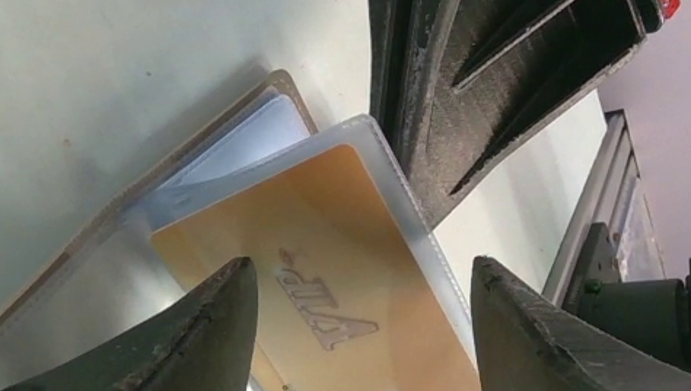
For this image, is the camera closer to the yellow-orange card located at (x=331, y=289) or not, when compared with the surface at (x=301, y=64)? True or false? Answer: true
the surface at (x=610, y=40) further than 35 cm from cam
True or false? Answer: false
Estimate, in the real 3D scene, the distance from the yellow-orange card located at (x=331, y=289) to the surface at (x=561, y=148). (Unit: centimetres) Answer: about 35.8 cm
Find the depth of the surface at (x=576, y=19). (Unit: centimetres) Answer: about 16.3 cm
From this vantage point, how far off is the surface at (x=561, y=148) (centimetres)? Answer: about 46.5 cm
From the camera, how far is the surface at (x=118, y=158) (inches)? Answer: about 6.2 in
